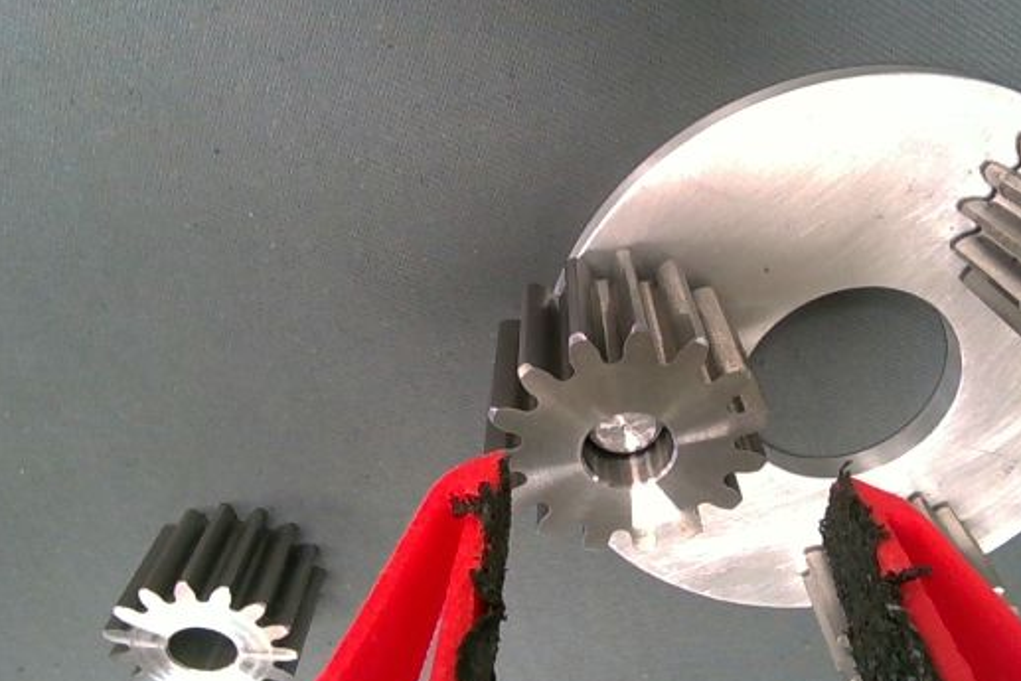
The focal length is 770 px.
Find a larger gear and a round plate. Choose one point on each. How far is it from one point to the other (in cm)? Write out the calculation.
Larger gear: pixel (627, 393), depth ≈ 12.8 cm
Round plate: pixel (814, 190), depth ≈ 14.8 cm
Gap across the image ≈ 5.2 cm
Depth gap = 14.8 − 12.8 = 2.0 cm
Straight-line distance = √(gap across the image² + depth gap²) = √(5.2² + 2.0²) = 5.6 cm
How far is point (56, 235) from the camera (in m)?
0.150
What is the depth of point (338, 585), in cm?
19.8
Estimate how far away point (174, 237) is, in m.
0.152
